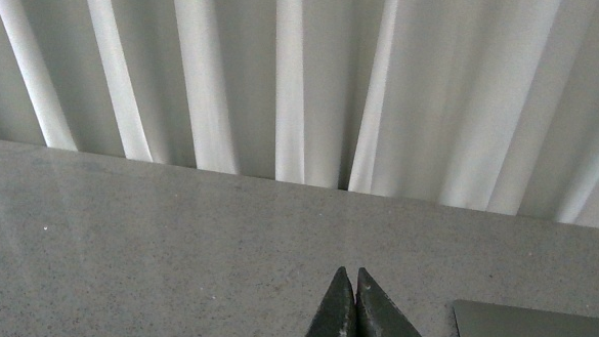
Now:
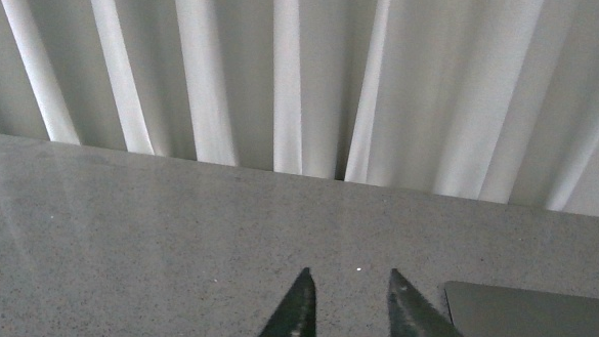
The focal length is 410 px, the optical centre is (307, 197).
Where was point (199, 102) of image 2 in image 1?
[198, 109]
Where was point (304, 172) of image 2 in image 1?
[307, 181]
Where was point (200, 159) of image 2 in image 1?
[199, 167]
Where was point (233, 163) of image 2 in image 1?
[234, 171]
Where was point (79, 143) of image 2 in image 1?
[76, 150]
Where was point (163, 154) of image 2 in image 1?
[162, 161]
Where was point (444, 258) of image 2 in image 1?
[452, 274]
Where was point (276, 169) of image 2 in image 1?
[278, 178]
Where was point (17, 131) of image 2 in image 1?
[13, 137]
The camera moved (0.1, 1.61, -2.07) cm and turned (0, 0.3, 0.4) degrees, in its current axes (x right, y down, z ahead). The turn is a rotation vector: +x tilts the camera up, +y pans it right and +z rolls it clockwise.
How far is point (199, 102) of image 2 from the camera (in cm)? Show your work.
Match in image 1: (198, 109)
Lens distortion: small
With the camera's turn undone = (198, 109) rotated by (0, -0.3, -0.4) degrees = (195, 110)
Shift in y = 110 - 102 = 8 px, too small to triangulate
Estimated depth ≈ 67.4 cm
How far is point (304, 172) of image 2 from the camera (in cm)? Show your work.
Match in image 1: (307, 181)
Lens distortion: small
With the camera's turn undone = (307, 181) rotated by (0, -0.3, -0.4) degrees = (305, 181)
Shift in y = 181 - 172 = 9 px, too small to triangulate
Estimated depth ≈ 72.3 cm
